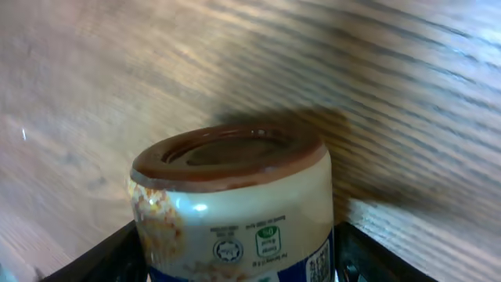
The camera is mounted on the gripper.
Suppose the picture is spun 180°: on which side of the can at (234, 204) does the barcode at (320, 258) land, left or right? -> left
To shift a zoomed-in viewing window from the barcode at (320, 258) over to the can at (234, 204), would the window move left or right? -> left
If a horizontal line sweeps down the photo from its top edge, which would it touch first, the can at (234, 204) or the barcode at (320, 258)? -> the can
